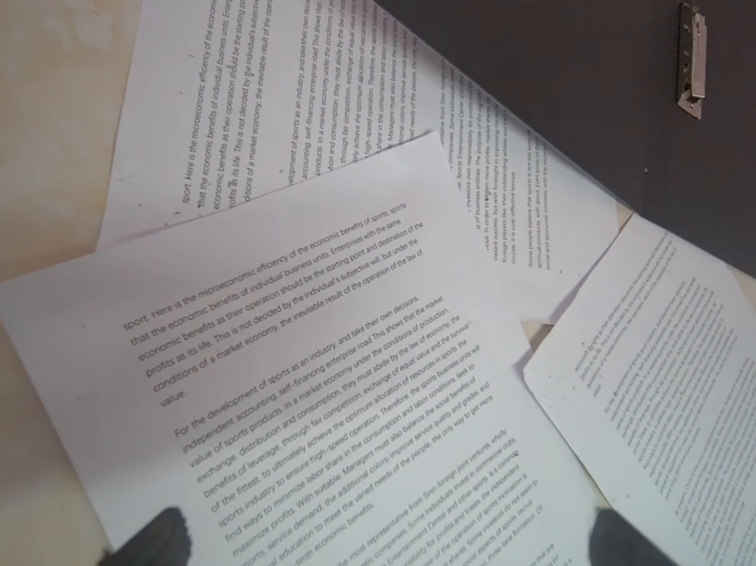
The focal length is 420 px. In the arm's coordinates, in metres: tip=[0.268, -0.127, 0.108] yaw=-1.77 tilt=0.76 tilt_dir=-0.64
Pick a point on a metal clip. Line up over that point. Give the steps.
Metal clip: at (694, 35)
Where the gripper would land: (294, 464)
Offset right in the image: about 0.310 m
Offset up in the image: about 0.295 m
Image right, in the arm's axes = (cos(yaw), sin(yaw)) = (cos(-1.77), sin(-1.77)) = (-0.198, -0.980)
Image up, in the arm's axes = (-sin(yaw), cos(yaw)) = (0.980, -0.198)
Move = offset right * image right + offset up * image up = 0.310 * (-0.198, -0.980) + 0.295 * (0.980, -0.198) = (0.228, -0.362) m
Target = tip + move = (0.268, -0.127) + (0.228, -0.362) = (0.496, -0.489) m
Distance to move = sqrt(0.228^2 + (-0.362)^2) = 0.428 m
Lined up before the move (within 0.02 m)? 0.428 >= 0.02, so no
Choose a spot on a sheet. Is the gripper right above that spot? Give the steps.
Sheet: at (660, 378)
Where the gripper would land: (294, 464)
Offset right in the image: about 0.241 m
Offset up in the image: about 0.036 m
Image right, in the arm's axes = (cos(yaw), sin(yaw)) = (cos(-1.77), sin(-1.77)) = (-0.198, -0.980)
Image up, in the arm's axes = (-sin(yaw), cos(yaw)) = (0.980, -0.198)
Move = offset right * image right + offset up * image up = 0.241 * (-0.198, -0.980) + 0.036 * (0.980, -0.198) = (-0.012, -0.243) m
Target = tip + move = (0.268, -0.127) + (-0.012, -0.243) = (0.256, -0.370) m
Distance to move = sqrt((-0.012)^2 + (-0.243)^2) = 0.243 m
Lined up (within 0.02 m)? 0.243 >= 0.02, so no
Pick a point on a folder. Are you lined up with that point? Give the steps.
Folder: at (619, 30)
Where the gripper would land: (294, 464)
Offset right in the image: about 0.232 m
Offset up in the image: about 0.279 m
Image right, in the arm's axes = (cos(yaw), sin(yaw)) = (cos(-1.77), sin(-1.77)) = (-0.198, -0.980)
Image up, in the arm's axes = (-sin(yaw), cos(yaw)) = (0.980, -0.198)
Move = offset right * image right + offset up * image up = 0.232 * (-0.198, -0.980) + 0.279 * (0.980, -0.198) = (0.227, -0.283) m
Target = tip + move = (0.268, -0.127) + (0.227, -0.283) = (0.495, -0.410) m
Distance to move = sqrt(0.227^2 + (-0.283)^2) = 0.363 m
Lined up (within 0.02 m)? 0.363 >= 0.02, so no
